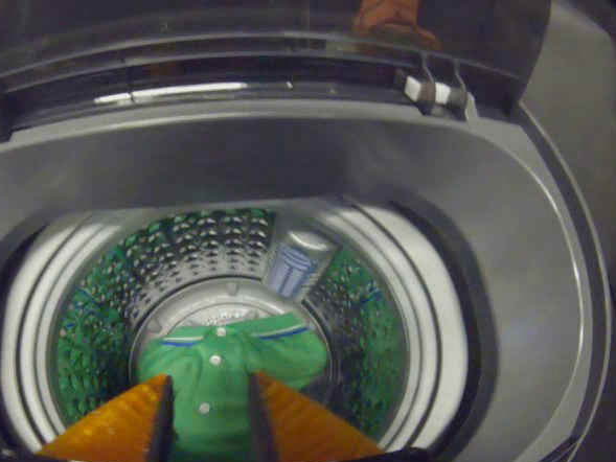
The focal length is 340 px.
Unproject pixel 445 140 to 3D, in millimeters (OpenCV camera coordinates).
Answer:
(75, -54, 161)

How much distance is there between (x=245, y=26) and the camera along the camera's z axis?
0.403ft

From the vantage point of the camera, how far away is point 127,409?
9.4 centimetres

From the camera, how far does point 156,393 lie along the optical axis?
11.3 centimetres

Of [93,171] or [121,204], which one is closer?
[93,171]

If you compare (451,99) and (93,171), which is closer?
(93,171)

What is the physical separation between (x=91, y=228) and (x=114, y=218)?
1.7cm

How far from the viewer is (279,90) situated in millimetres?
150

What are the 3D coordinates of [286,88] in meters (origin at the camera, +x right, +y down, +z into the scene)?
(-0.007, -0.080, 0.151)

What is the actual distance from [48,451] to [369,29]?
227 mm

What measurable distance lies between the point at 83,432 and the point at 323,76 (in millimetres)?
198

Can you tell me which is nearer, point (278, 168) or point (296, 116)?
point (296, 116)

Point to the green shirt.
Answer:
(225, 362)

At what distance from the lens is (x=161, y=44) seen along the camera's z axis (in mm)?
117

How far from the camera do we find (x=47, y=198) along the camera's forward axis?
0.138 metres

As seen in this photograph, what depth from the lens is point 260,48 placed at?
0.133 meters

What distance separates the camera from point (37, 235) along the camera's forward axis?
0.161 m

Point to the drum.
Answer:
(83,326)

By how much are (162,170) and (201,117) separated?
0.039m
